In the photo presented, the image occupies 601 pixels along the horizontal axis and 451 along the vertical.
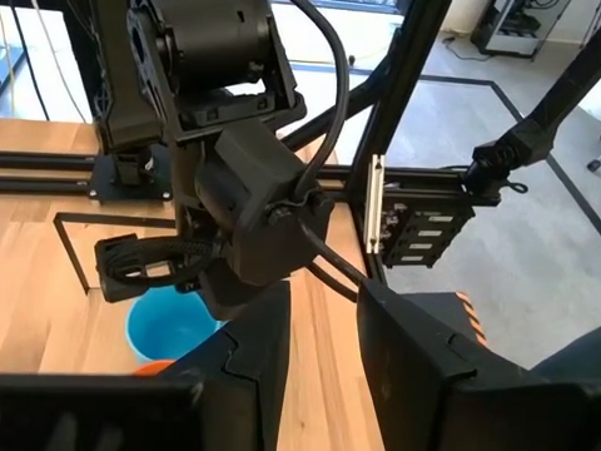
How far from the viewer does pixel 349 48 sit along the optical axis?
8.839 ft

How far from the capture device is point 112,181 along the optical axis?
2.051 ft

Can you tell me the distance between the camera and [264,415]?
0.07 metres

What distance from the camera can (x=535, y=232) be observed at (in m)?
1.97

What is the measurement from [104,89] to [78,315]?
11.25 inches

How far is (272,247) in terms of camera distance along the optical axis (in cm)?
23.6

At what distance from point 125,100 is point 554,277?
6.189ft

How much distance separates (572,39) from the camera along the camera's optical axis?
312.1cm

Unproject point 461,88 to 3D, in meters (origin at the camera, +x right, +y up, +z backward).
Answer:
(1.027, 0.877, -2.619)

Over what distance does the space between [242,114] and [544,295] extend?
184.4cm

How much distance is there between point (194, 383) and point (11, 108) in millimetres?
2316

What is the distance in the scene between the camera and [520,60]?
10.234 feet

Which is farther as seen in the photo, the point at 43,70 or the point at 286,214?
the point at 43,70

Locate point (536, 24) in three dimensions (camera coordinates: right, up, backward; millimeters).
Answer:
(1692, 1442, -2945)

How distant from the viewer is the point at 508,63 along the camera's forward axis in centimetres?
305.0

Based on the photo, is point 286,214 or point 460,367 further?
point 286,214

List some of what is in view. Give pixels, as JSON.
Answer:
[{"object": "orange cup", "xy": [154, 367]}]
